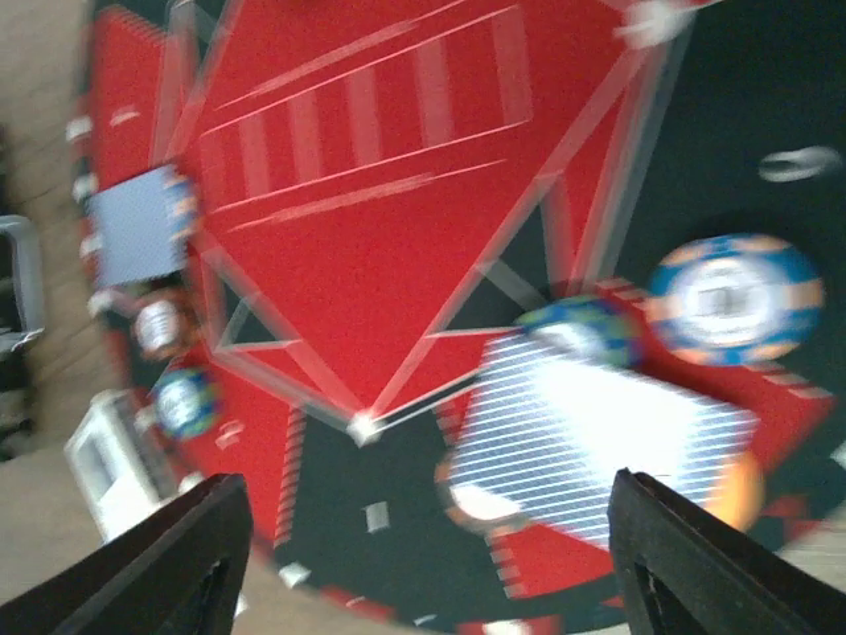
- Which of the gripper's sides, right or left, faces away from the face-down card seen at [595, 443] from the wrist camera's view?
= left
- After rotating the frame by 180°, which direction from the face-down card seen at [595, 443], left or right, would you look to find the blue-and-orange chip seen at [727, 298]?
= left
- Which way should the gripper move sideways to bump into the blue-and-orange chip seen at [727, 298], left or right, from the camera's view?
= right
